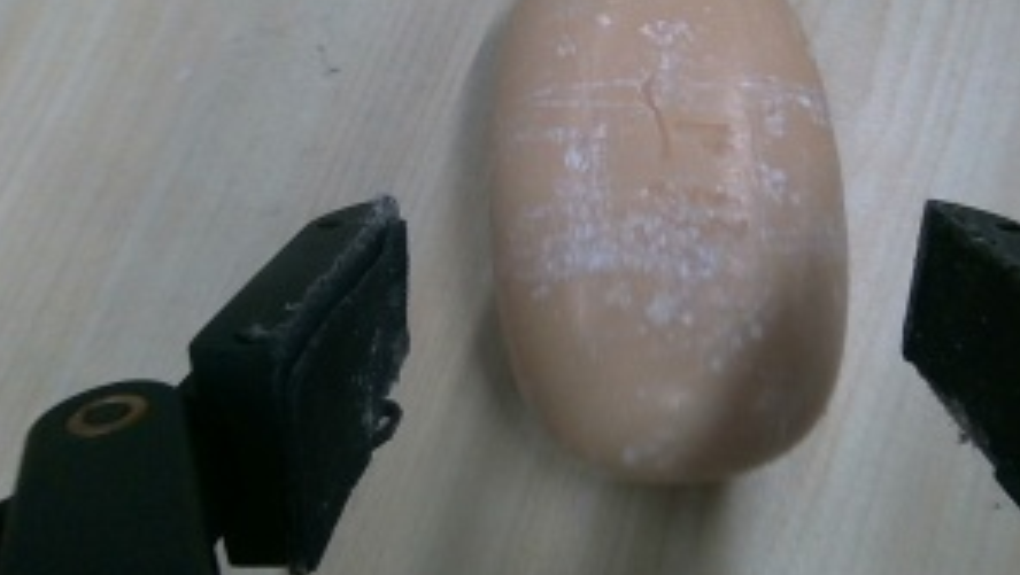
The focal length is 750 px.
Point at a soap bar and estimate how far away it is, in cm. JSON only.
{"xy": [670, 222], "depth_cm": 11.3}
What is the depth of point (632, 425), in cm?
11.1
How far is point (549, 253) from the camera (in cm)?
11.4
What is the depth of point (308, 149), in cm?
13.9
